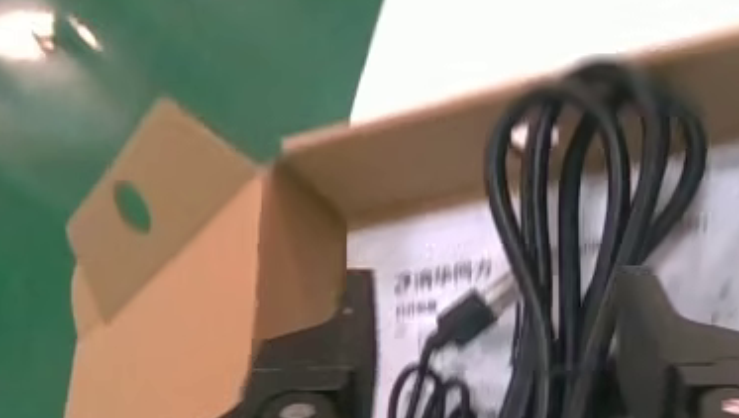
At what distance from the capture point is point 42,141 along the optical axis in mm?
1723

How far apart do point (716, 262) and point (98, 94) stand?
62.97 inches

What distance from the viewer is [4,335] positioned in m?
1.536

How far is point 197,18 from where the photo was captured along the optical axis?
171.4cm

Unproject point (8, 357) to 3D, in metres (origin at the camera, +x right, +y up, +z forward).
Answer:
(-0.613, -0.257, 1.512)

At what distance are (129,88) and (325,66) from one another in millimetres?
417

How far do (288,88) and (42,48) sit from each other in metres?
0.623

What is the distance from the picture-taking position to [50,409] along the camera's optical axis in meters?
1.421

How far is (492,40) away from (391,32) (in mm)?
48

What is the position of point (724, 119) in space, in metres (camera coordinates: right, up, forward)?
(0.116, 0.029, 0.277)

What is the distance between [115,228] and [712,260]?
0.257 meters

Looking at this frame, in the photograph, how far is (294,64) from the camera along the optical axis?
1.556m

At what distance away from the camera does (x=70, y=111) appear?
173.0 centimetres

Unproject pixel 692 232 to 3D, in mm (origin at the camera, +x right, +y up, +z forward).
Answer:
(107, -8, 278)

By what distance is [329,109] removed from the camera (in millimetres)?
1476

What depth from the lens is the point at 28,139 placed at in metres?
1.740

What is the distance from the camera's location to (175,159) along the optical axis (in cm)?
35.4

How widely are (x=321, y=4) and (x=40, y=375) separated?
802 mm
